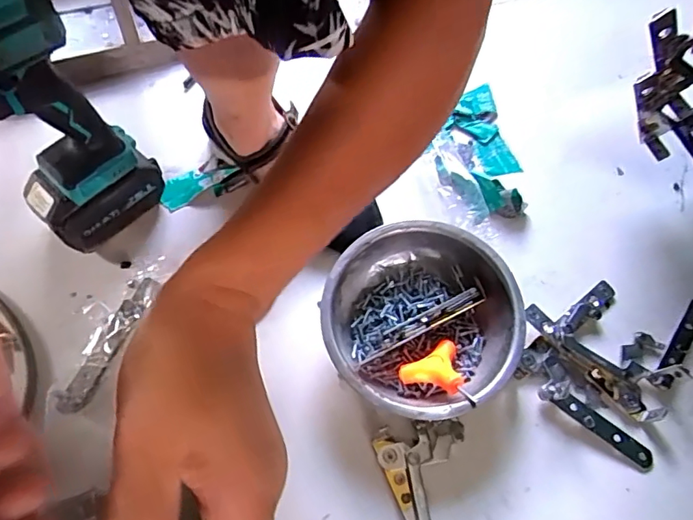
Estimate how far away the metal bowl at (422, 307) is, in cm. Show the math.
Edge pixels: (320, 320), (526, 321)
Actual size ≈ 19.6 cm
Size in the image = sqrt((526 - 320)^2 + (321 - 320)^2) = 206 px
Focal length ≈ 520 px
Depth = focal length * actual size / size in the image = 520 * 19.6 / 206 = 49.5 cm
